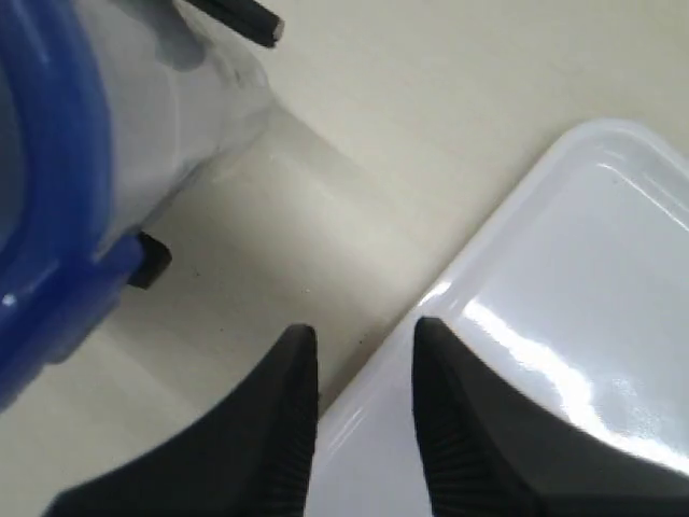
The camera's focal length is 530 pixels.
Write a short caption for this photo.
Gripper above a tabletop with containers
What is the distance between the camera and the point at pixel column 43, row 215?
8.0 cm
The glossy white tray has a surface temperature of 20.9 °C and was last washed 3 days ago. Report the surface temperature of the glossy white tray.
The surface temperature of the white tray is 20.9 °C.
How much distance separates the camera from the point at column 89, row 198?
8.3 cm
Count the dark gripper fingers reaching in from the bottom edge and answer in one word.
Two
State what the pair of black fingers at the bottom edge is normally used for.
They are used to grasp and hold objects.
The point at column 572, row 401 is how far from the camera?
24.8 cm
